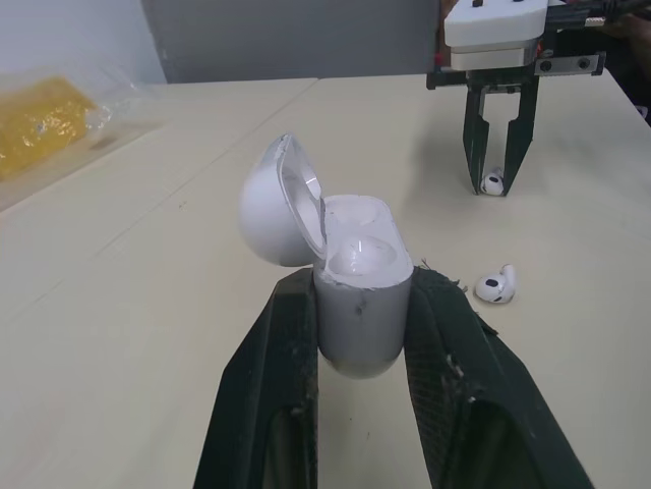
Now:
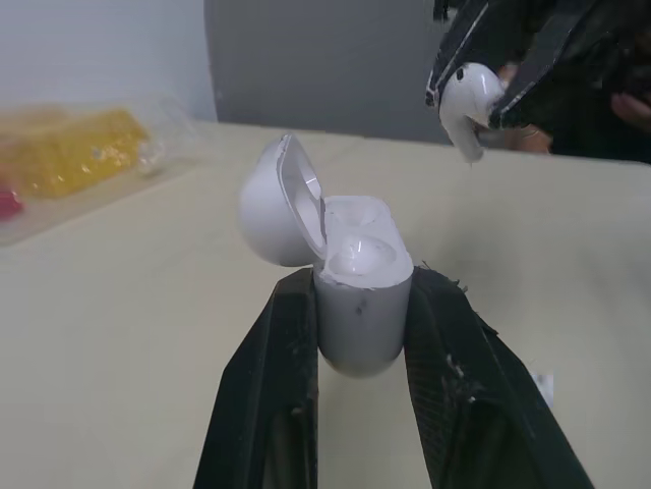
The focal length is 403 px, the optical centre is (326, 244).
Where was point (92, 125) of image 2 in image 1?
[26, 96]
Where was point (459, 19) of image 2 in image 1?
out of view
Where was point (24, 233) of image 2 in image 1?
out of view
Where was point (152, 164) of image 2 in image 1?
[100, 132]
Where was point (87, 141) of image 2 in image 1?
[25, 113]
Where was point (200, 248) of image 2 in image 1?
[161, 206]
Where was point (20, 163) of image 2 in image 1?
out of view
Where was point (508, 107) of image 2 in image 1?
moved
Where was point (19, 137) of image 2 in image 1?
out of view
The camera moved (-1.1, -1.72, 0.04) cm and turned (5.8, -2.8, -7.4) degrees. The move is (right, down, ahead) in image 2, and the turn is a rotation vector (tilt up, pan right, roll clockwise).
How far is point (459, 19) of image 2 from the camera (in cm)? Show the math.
In image 1: out of view, so can't triangulate
Depth by eye ~ 11.2 cm
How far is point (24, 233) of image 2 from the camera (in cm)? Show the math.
In image 1: out of view, so can't triangulate
Depth by eye ~ 37.6 cm
